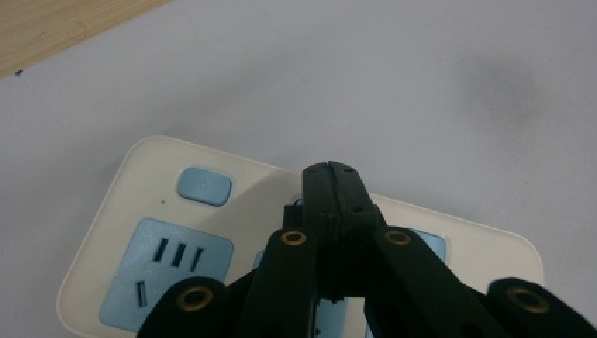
[INFO] line length the blue button at (204, 188) to the strip at (133, 204): 2.5 cm
[INFO] line length point (26, 228) to point (10, 128): 4.9 cm
[INFO] line length point (361, 30) to point (473, 89): 7.6 cm
[INFO] line length point (234, 16) to point (155, 238): 13.4 cm
